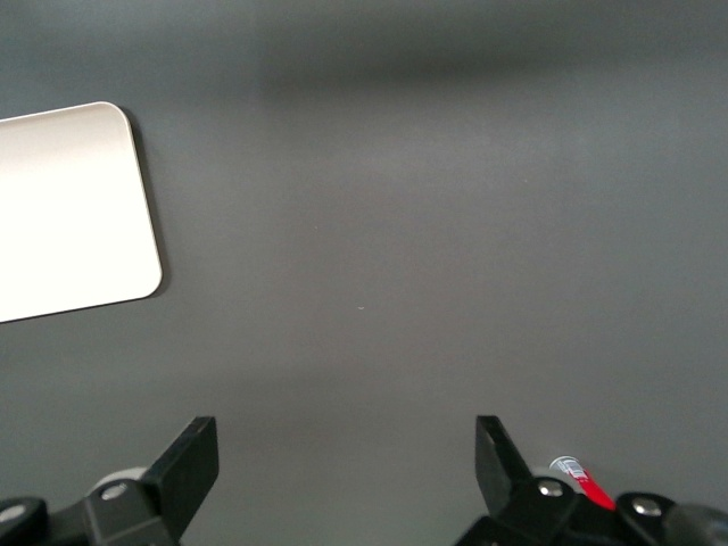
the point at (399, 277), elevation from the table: 0 mm
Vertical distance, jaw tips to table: 460 mm
